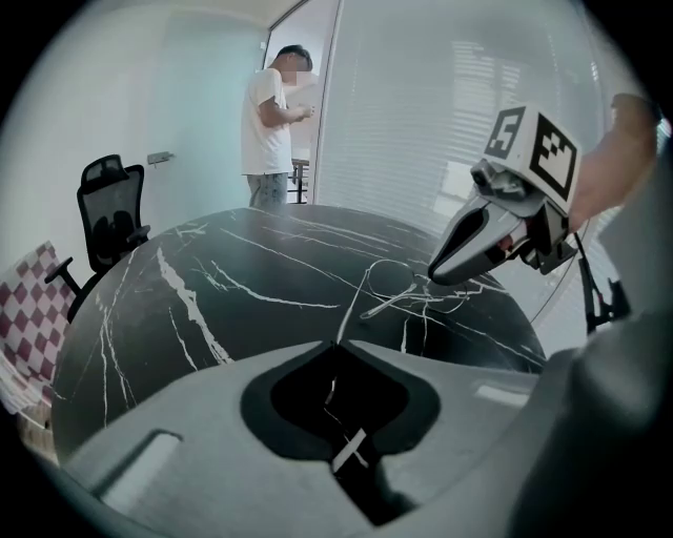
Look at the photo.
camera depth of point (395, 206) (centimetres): 56.6
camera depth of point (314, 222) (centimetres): 40.7
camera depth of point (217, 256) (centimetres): 22.2
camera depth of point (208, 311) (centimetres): 13.7
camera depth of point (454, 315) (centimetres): 17.5
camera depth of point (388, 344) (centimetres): 13.8
